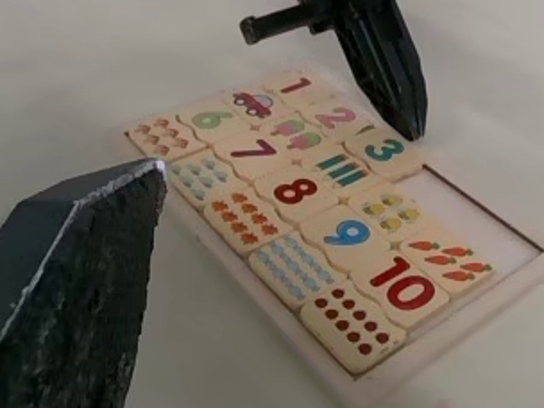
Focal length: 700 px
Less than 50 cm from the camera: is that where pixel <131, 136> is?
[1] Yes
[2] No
[1]
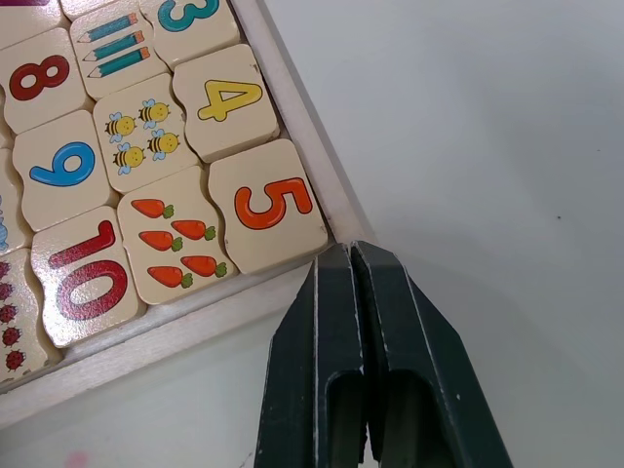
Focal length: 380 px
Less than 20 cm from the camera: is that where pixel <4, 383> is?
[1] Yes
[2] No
[1]
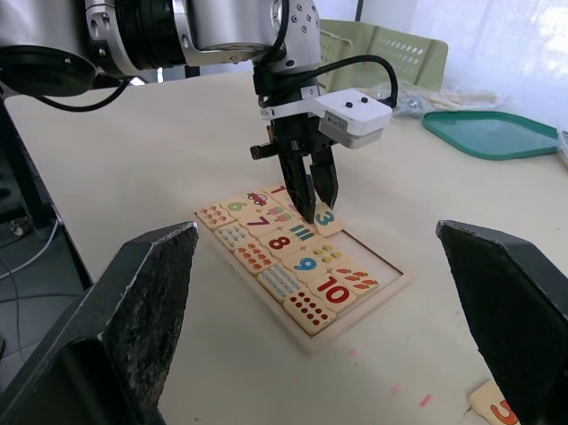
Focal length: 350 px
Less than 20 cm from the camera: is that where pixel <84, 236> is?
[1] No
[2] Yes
[1]
